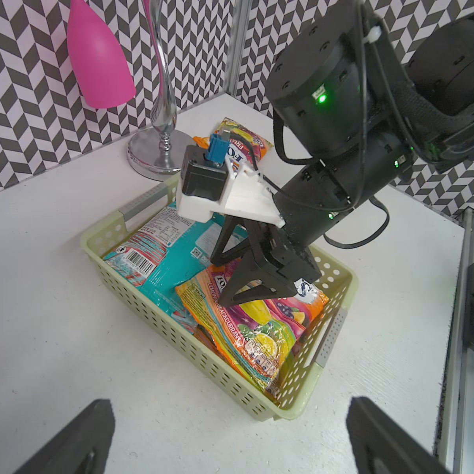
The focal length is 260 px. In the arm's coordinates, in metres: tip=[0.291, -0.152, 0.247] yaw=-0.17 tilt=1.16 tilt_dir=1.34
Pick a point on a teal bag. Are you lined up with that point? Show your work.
Teal bag: pixel (176, 262)
Where the gripper would land if lowered vertically: (183, 454)
Offset right in the image ≈ -0.024 m
Offset up in the image ≈ 0.181 m
Image right, in the arm's axes = (cos(yaw), sin(yaw)) = (cos(-0.17), sin(-0.17)) = (0.986, -0.169)
Image up, in the arm's axes = (-sin(yaw), cos(yaw)) = (0.169, 0.986)
Move = offset right · image right + offset up · image up = -0.024 · (0.986, -0.169) + 0.181 · (0.169, 0.986) = (0.007, 0.183) m
New position = tip + move = (0.291, -0.152) + (0.007, 0.183) = (0.298, 0.031) m
Length of the move = √(0.007² + 0.183²) = 0.183 m
Lined up (within 0.02 m)? 0.183 ≥ 0.02, so no
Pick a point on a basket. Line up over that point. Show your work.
Basket: pixel (165, 328)
Where the gripper would land if lowered vertically: (183, 454)
Offset right in the image ≈ -0.031 m
Offset up in the image ≈ 0.108 m
Image right, in the arm's axes = (cos(yaw), sin(yaw)) = (cos(-0.17), sin(-0.17)) = (0.986, -0.169)
Image up, in the arm's axes = (-sin(yaw), cos(yaw)) = (0.169, 0.986)
Move = offset right · image right + offset up · image up = -0.031 · (0.986, -0.169) + 0.108 · (0.169, 0.986) = (-0.012, 0.112) m
New position = tip + move = (0.291, -0.152) + (-0.012, 0.112) = (0.279, -0.040) m
Length of the move = √((-0.012)² + 0.112²) = 0.113 m
Lined up before the move (within 0.02 m)? 0.113 ≥ 0.02, so no
